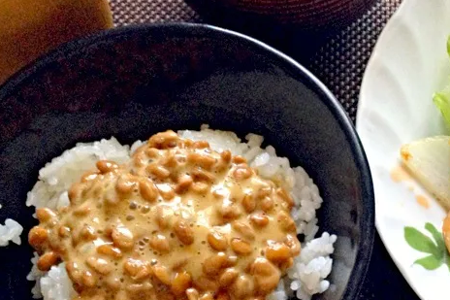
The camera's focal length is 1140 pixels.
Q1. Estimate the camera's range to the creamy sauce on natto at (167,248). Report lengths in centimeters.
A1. 40.8 centimeters

